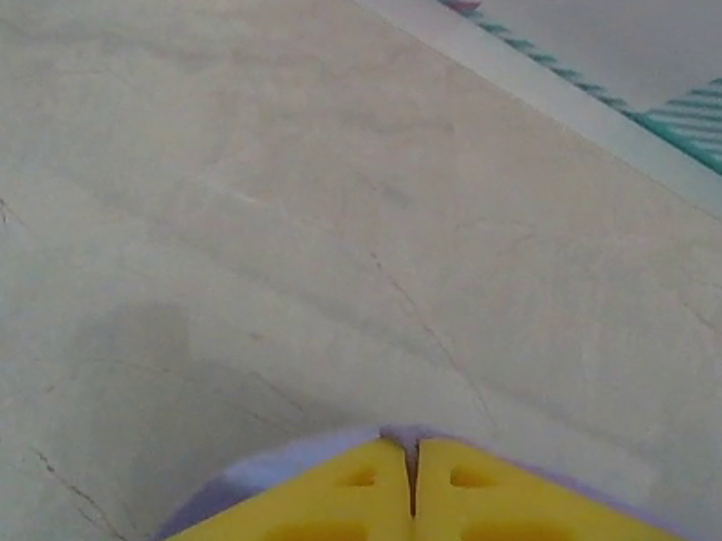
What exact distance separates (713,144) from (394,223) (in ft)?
0.50

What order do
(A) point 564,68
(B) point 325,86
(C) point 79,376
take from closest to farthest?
(C) point 79,376
(B) point 325,86
(A) point 564,68

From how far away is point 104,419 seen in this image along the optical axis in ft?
0.72

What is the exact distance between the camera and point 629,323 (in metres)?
0.28

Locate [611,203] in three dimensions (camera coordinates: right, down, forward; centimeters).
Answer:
(10.0, -2.7, 27.8)

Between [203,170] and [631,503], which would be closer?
[203,170]

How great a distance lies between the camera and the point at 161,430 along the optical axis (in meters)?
0.22

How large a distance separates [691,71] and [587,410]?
0.441ft

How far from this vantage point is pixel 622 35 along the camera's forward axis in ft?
0.84

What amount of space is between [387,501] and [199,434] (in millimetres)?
161

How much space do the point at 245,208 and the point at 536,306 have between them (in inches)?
4.39

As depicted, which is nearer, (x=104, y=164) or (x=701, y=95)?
(x=104, y=164)

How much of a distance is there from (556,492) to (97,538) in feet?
0.58

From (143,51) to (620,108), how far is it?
0.19 meters

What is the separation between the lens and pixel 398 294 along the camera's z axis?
249mm

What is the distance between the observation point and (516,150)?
10.54 inches

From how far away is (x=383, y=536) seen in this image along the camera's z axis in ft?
0.23

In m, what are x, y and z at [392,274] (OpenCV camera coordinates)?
(0.011, 0.001, 0.249)

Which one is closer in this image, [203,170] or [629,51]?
[203,170]

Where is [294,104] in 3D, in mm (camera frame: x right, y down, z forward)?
(-23, -57, 244)

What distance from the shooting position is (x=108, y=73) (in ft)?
0.75

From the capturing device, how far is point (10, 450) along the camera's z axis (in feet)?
0.69

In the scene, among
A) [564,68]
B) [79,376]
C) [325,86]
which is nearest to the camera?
[79,376]
